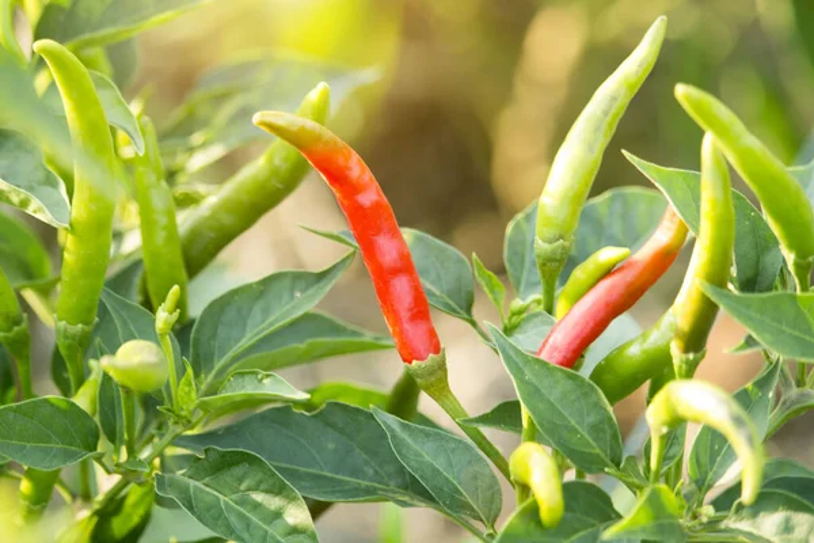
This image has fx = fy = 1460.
* **the green chili pepper at pixel (83, 205) major axis length (cm):** 6.2
* **longest extent of the chili pepper stem at pixel (452, 406) (cm):** 2.8
* **the green chili pepper at pixel (83, 205)–the green leaf at pixel (323, 454) distance (cm):** 6.6
